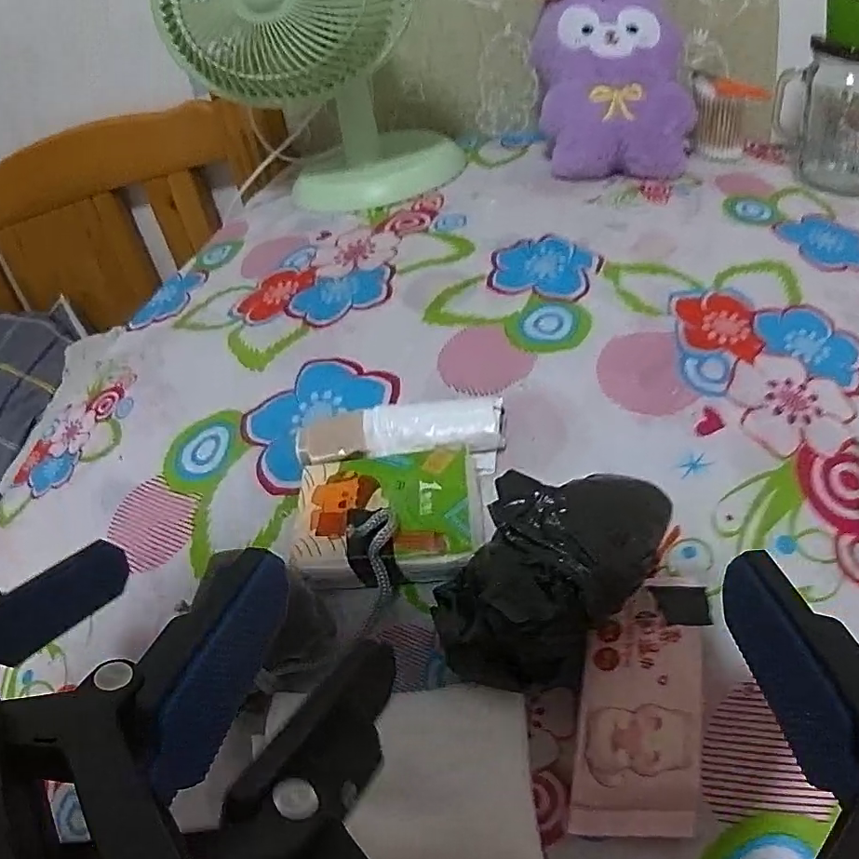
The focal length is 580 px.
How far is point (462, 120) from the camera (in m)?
0.588
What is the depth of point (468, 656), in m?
0.164
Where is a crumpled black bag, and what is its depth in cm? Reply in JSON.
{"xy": [566, 552], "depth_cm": 17.2}
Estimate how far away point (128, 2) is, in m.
0.477
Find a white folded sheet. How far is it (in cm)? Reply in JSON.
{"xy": [454, 766], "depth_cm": 14.5}
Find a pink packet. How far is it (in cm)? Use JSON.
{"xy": [640, 719], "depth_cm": 15.8}
